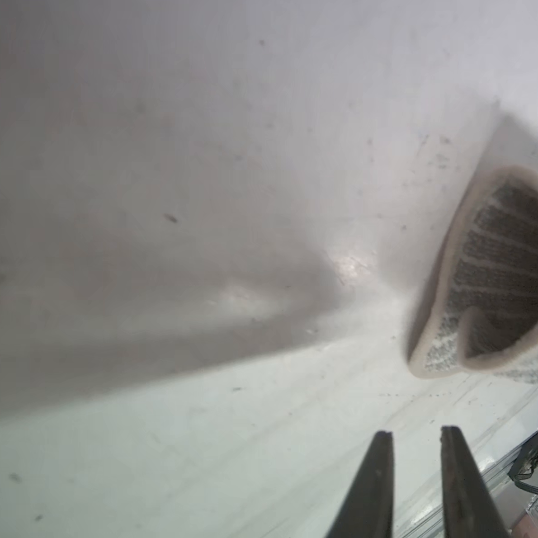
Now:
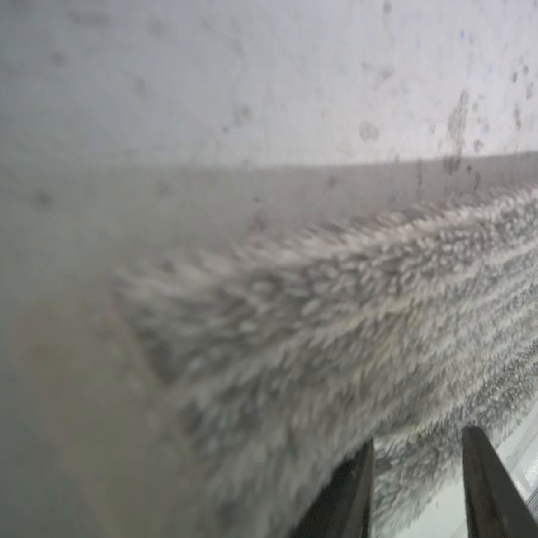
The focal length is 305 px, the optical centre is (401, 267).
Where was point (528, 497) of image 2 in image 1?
[492, 464]
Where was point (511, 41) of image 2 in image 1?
out of view
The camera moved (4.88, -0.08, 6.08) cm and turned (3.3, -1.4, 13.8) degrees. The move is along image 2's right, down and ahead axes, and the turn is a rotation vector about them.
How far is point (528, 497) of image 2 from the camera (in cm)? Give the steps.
Same point in image 1: (492, 464)
Lens distortion: small, but non-square pixels can throw off triangulation
Depth ≈ 27.8 cm
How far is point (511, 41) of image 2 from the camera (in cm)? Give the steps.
Same point in image 1: out of view, so can't triangulate
Depth ≈ 8.3 cm
